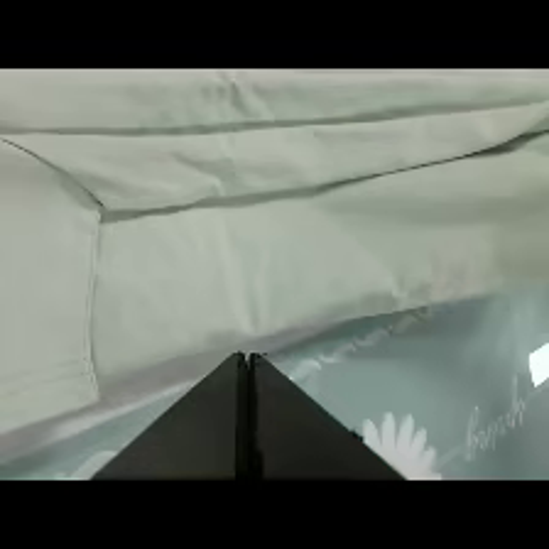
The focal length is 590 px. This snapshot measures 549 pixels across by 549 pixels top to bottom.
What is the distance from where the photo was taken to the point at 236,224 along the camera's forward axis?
13.90 inches

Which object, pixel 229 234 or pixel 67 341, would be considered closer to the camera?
pixel 67 341

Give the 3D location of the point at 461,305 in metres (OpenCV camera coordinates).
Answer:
(0.168, 0.017, 0.479)

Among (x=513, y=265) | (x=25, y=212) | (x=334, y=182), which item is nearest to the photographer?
(x=25, y=212)

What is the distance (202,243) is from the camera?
335 mm

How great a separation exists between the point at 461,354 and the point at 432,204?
12.2 centimetres

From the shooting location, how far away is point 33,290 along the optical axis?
277mm

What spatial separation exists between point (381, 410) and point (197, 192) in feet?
0.656

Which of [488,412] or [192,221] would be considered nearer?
[192,221]

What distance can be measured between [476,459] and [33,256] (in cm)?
37.5

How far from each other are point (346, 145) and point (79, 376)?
0.802 ft

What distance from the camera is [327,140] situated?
0.406 metres

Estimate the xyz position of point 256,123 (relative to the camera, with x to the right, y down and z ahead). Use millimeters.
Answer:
(0, -102, 373)

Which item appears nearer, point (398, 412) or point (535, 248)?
point (398, 412)

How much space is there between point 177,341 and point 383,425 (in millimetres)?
173

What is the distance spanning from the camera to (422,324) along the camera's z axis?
0.447 metres

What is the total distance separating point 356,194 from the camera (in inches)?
16.70

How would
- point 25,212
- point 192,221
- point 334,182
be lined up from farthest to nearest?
point 334,182 > point 192,221 > point 25,212

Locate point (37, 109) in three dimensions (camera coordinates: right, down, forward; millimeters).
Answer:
(-106, -85, 286)

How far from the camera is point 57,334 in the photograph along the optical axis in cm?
28.2

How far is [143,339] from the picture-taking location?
30.9 centimetres

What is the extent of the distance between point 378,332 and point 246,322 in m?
0.115

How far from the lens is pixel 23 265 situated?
0.903 ft
